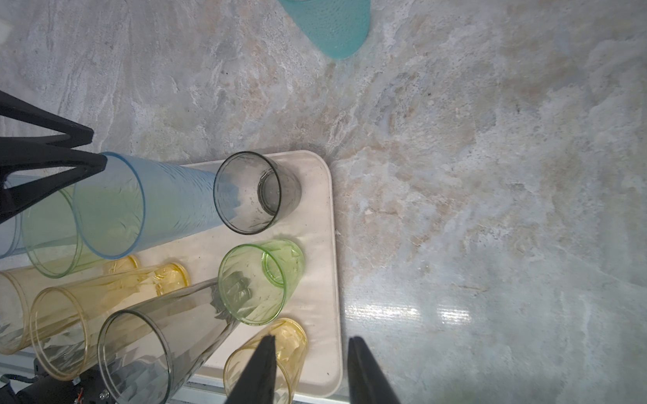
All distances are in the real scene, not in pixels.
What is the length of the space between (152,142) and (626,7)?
0.53 metres

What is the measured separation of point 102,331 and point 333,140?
0.913ft

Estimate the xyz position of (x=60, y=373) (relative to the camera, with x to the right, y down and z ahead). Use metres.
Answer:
(-0.253, 0.154, 0.242)

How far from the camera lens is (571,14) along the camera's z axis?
0.24 m

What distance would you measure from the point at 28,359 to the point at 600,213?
2.878ft

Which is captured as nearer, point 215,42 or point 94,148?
point 215,42

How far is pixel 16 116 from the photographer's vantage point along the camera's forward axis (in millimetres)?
172

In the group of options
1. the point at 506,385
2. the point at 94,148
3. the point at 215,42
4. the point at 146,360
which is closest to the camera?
the point at 146,360

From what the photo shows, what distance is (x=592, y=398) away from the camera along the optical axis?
0.809 feet

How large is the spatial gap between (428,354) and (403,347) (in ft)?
0.08

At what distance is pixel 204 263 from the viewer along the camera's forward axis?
35.9 centimetres

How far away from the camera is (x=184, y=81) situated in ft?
1.17

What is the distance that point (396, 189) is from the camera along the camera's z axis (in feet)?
0.94

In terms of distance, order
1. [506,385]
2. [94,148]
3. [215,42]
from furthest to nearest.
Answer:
1. [94,148]
2. [215,42]
3. [506,385]

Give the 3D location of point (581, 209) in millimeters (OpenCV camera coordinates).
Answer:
(231, 6, 242)

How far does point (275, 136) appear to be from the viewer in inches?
12.73

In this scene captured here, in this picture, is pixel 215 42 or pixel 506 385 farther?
pixel 215 42

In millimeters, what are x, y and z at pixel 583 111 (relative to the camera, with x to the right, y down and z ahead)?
(230, -75, 239)

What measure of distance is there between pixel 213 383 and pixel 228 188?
10.85 inches

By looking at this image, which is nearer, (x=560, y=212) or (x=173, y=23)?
(x=560, y=212)

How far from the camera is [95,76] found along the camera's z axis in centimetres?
40.2

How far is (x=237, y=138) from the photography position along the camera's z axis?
33.8cm

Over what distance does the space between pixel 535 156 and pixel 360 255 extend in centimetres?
19.0
